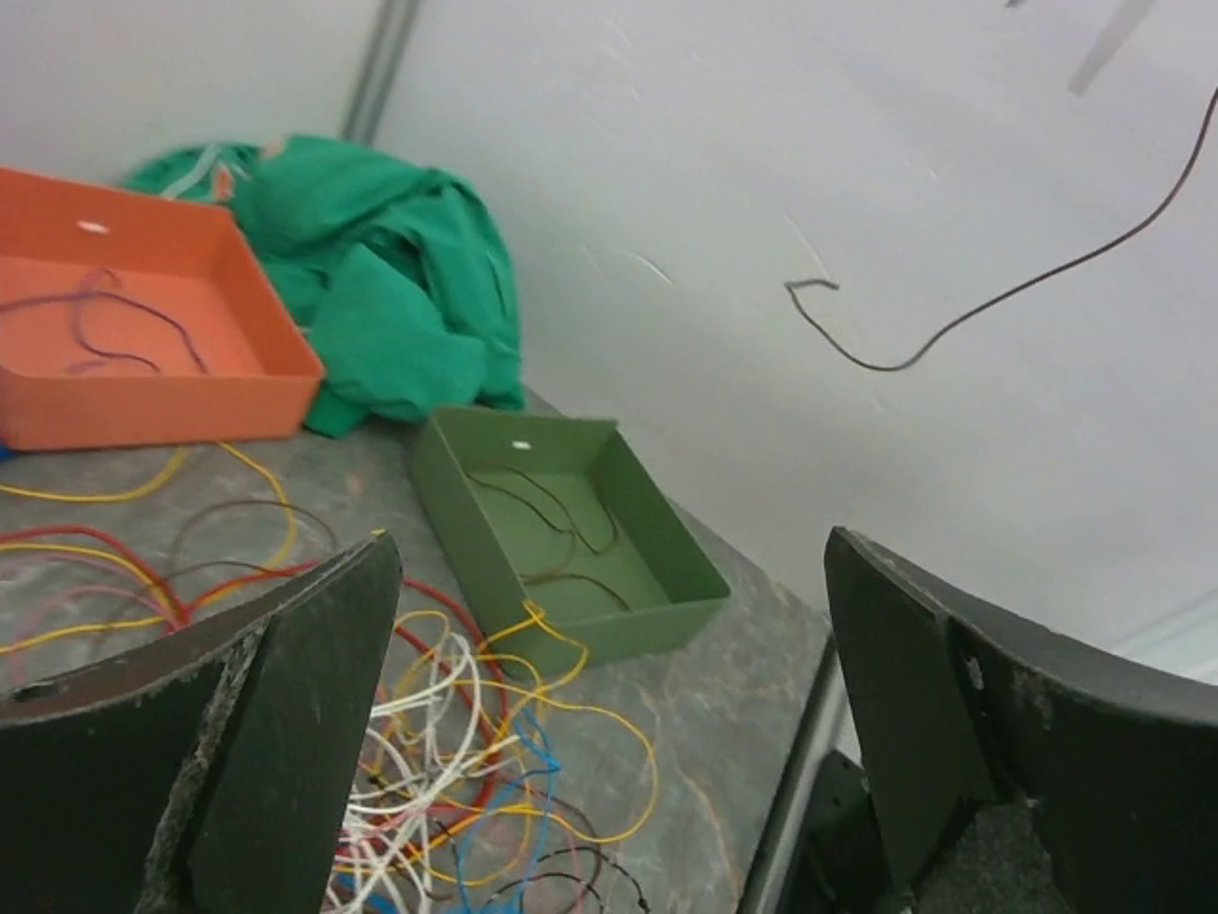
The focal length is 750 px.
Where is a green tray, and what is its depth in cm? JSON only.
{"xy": [628, 589], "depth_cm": 59.9}
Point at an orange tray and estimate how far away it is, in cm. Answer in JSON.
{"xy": [179, 258], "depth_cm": 58.8}
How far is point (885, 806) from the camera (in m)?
0.117
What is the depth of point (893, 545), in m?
0.706
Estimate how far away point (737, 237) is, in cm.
68.3
